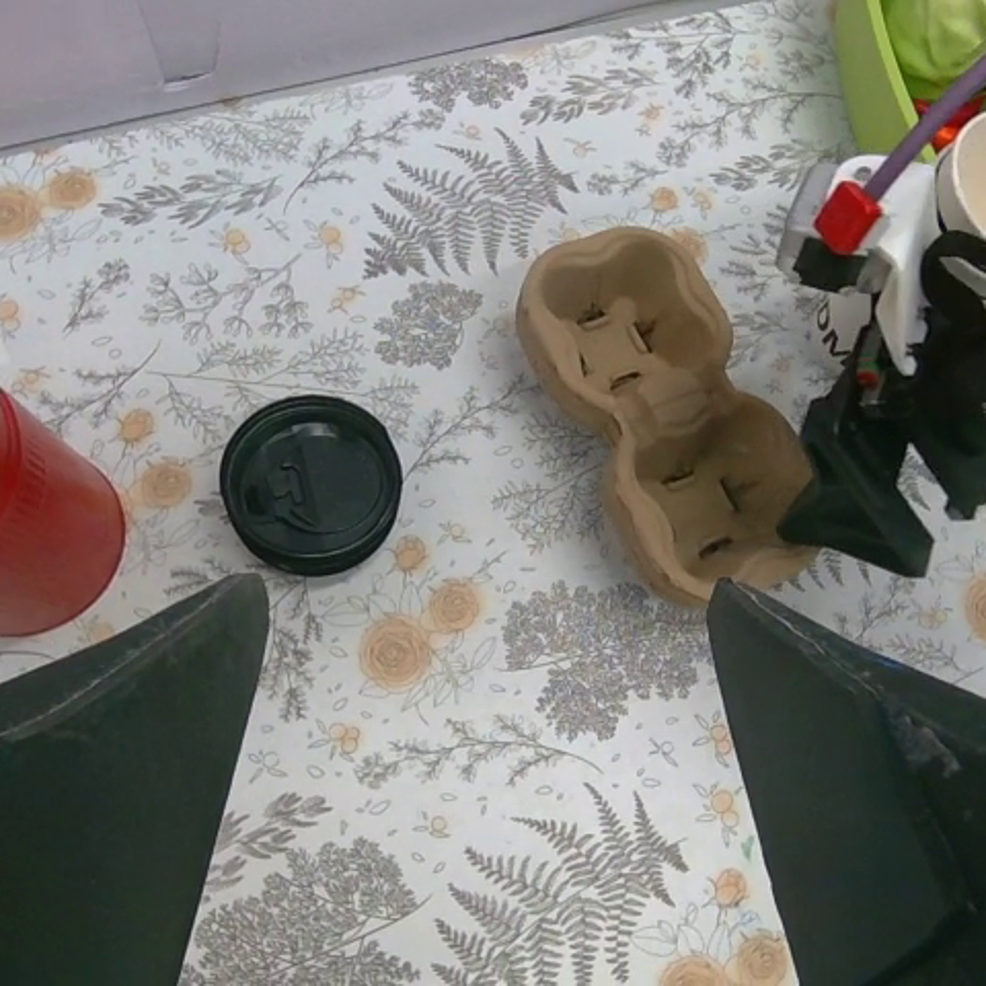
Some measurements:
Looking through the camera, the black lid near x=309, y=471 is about 43.0 cm away.
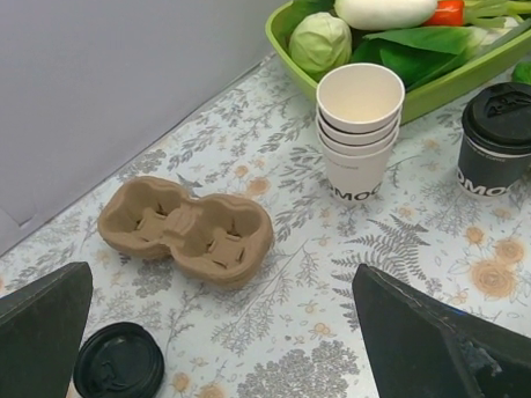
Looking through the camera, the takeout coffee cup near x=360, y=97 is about 47.4 cm away.
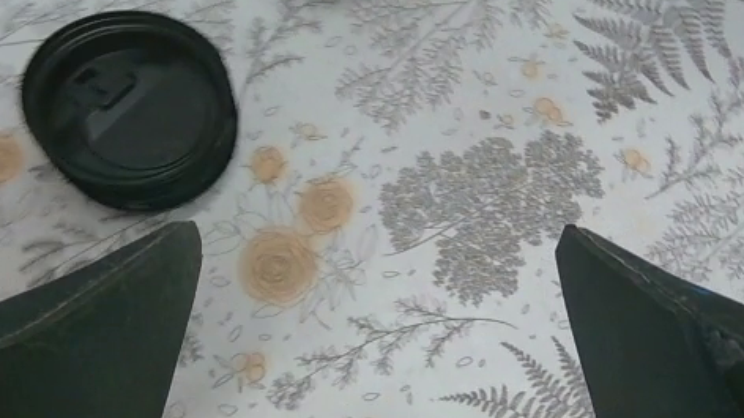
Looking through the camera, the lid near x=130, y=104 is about 29.7 cm away.
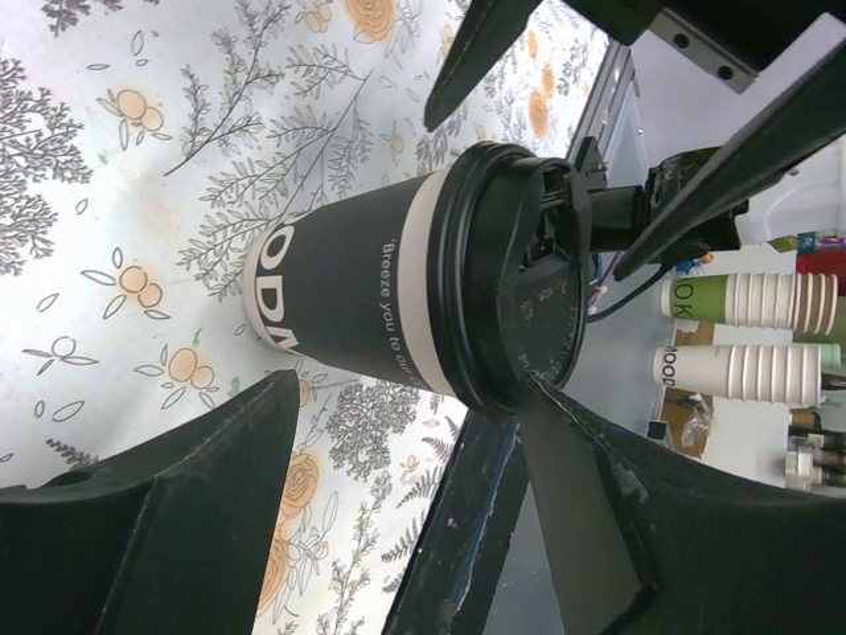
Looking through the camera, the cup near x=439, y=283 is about 13.8 cm away.
